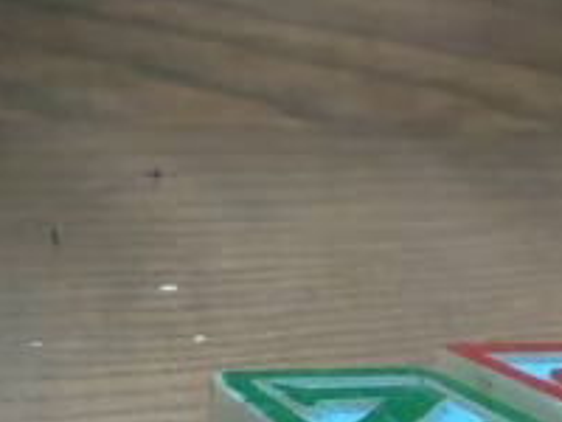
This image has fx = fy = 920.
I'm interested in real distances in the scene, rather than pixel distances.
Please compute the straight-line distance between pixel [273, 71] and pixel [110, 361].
4.5 in.
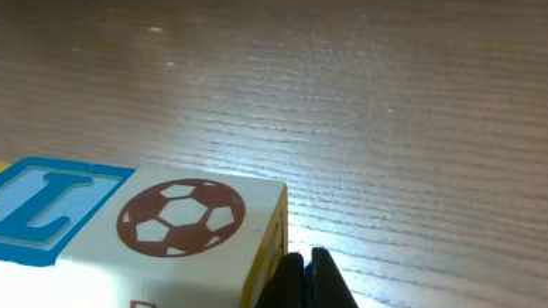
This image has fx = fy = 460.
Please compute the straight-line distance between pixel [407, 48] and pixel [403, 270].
4.1 in.
